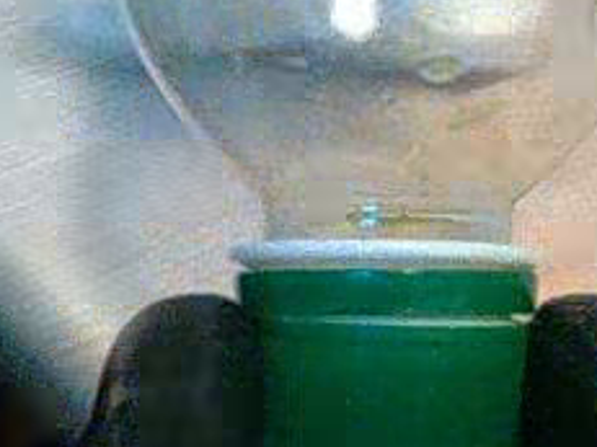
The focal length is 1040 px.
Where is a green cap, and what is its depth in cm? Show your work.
Position in the image: (394, 368)
Endpoints: (267, 378), (523, 378)
Size in the image = 523 - 267 = 256 px
True size ≈ 2.3 cm
Depth = focal length · true size / size in the image = 1040 · 2.3 / 256 = 9.3 cm
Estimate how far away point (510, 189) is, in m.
0.104
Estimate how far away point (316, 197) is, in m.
0.103
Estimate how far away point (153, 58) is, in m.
0.113
